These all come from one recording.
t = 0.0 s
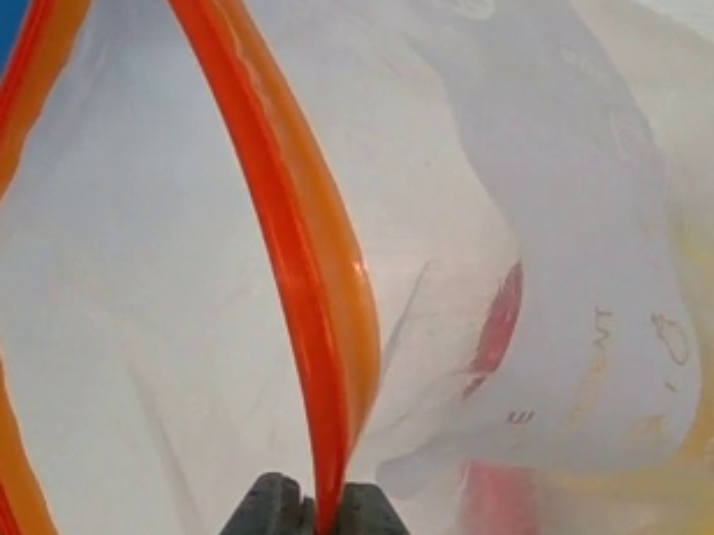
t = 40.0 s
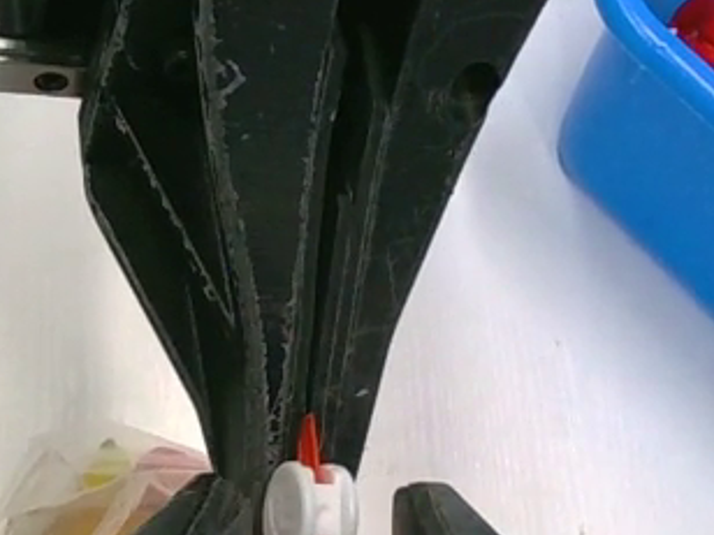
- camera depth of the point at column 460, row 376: 44.8 cm.
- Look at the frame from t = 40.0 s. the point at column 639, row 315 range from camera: 48.2 cm.
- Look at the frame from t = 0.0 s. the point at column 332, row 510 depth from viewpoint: 12.1 cm.
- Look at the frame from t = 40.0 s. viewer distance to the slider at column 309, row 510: 14.3 cm.
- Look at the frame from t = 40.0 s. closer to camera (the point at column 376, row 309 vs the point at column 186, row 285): The point at column 376, row 309.
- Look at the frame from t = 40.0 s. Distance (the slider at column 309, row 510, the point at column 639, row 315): 36.8 cm.
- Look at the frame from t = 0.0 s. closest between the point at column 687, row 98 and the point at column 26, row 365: The point at column 687, row 98.
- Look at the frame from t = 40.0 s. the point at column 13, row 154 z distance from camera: 44.3 cm.
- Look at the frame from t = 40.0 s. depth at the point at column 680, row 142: 42.0 cm.
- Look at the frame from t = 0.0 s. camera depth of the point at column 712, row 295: 32.6 cm.
